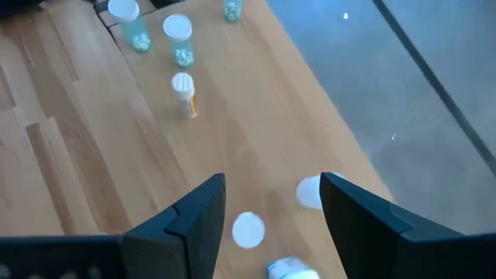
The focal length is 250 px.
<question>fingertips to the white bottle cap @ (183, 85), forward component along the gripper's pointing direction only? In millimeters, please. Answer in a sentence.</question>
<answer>In the gripper's forward direction, the gap from the tips to the white bottle cap @ (183, 85) measures 122 mm.</answer>
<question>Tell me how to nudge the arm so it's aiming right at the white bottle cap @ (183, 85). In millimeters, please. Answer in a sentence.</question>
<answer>Getting the TCP in line with the white bottle cap @ (183, 85) takes 70 mm left and 24 mm up.</answer>
